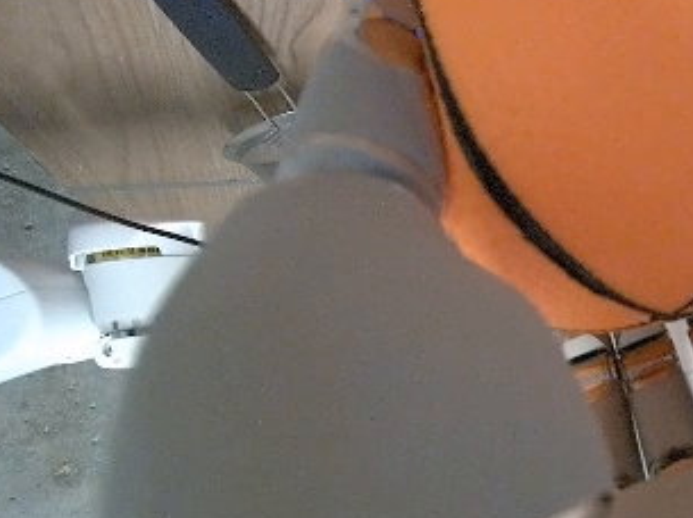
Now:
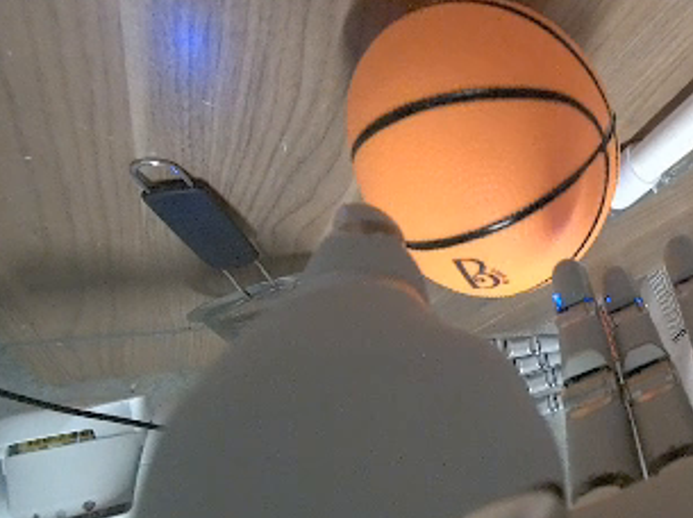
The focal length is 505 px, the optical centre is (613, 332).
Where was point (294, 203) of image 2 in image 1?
[306, 9]
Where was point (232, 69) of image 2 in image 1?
out of view
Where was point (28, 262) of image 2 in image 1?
[59, 81]
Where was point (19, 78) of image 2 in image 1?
out of view
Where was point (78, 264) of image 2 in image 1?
[108, 87]
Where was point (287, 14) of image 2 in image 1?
out of view
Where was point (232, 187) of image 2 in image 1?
out of view
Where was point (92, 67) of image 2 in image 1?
out of view
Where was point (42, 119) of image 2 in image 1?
out of view
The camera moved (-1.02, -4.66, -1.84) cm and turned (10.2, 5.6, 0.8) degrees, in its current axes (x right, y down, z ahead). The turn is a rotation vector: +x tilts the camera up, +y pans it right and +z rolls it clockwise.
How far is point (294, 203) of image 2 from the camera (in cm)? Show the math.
Same point in image 1: (306, 9)
Lens distortion: small, but non-square pixels can throw off triangulation
Depth by eye ≈ 34.8 cm
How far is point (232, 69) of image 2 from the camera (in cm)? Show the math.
Same point in image 1: out of view, so can't triangulate
Depth by eye ≈ 22.5 cm
